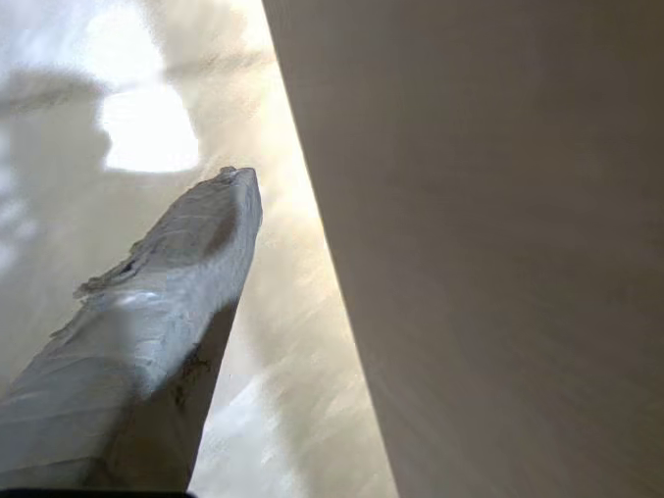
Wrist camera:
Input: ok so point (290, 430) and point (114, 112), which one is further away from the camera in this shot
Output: Point (290, 430).
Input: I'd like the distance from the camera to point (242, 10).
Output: 450 mm.
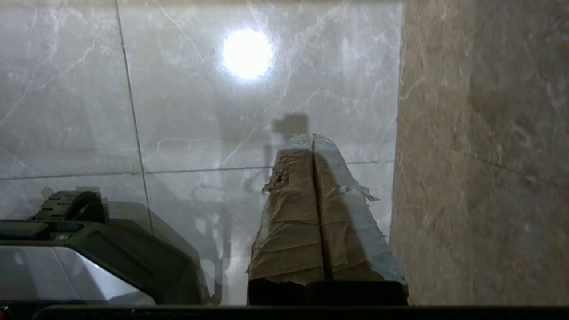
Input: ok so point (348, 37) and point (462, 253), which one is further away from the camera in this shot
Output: Point (348, 37).
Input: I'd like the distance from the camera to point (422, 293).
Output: 584 mm.
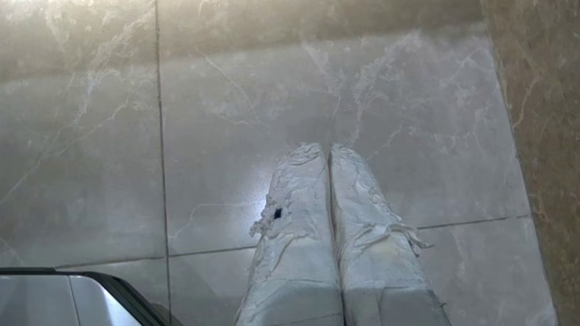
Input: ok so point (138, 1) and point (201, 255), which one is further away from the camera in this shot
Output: Point (138, 1).
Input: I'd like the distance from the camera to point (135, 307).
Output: 455 mm.
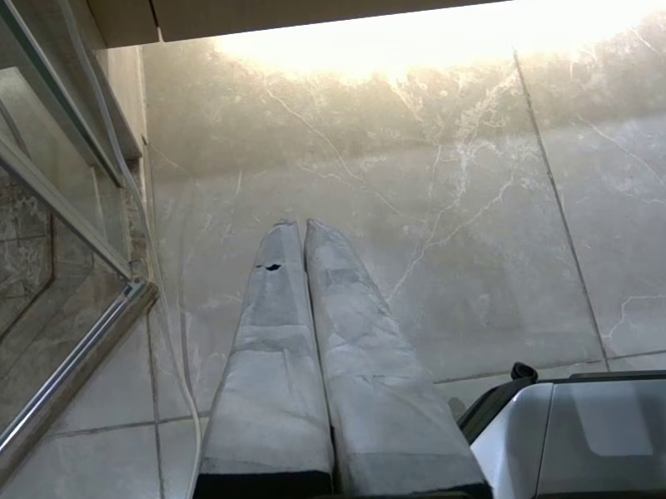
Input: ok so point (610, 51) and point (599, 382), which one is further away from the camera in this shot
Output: Point (610, 51).
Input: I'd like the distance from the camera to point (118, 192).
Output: 676 mm.
